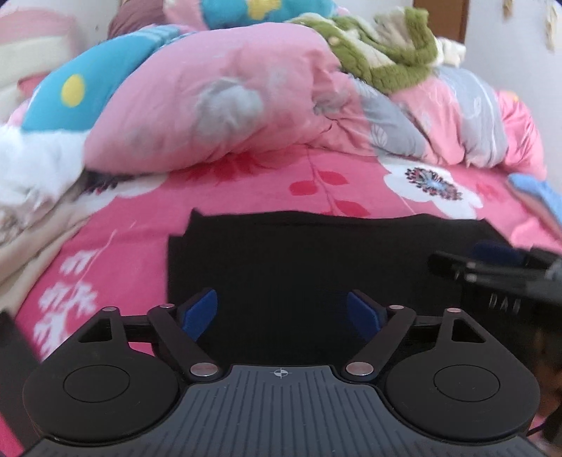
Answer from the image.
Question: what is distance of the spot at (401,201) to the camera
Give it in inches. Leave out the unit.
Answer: 15.4

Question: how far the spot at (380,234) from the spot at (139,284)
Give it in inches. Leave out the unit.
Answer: 10.4

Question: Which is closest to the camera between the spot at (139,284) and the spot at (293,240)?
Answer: spot at (139,284)

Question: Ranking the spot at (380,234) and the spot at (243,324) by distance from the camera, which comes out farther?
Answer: spot at (380,234)

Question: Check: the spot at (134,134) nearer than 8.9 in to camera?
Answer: No

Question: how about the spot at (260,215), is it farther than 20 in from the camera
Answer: No

